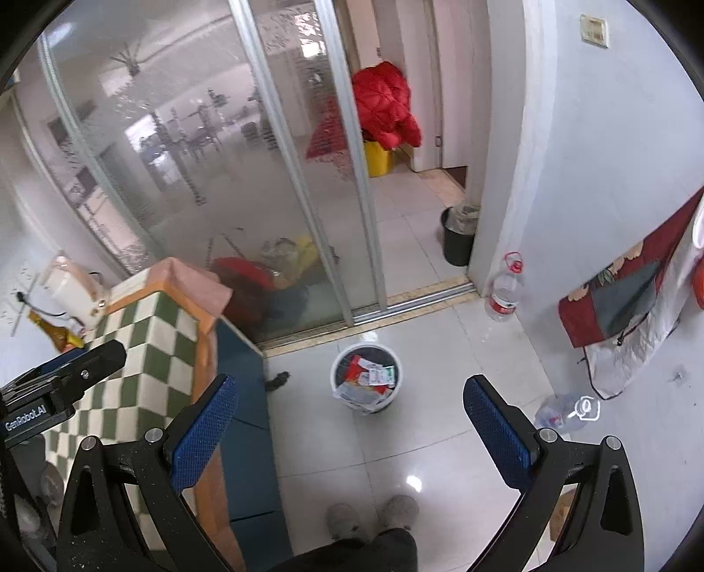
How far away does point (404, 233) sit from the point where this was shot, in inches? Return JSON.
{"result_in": 65.4}
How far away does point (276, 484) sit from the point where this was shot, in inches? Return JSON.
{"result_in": 34.3}
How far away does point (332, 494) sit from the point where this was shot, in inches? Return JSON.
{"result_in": 34.9}
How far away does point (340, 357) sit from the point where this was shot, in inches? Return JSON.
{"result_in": 38.4}
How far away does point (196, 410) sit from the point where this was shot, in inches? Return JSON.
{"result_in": 3.3}
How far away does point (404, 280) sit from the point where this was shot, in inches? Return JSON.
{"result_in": 56.8}
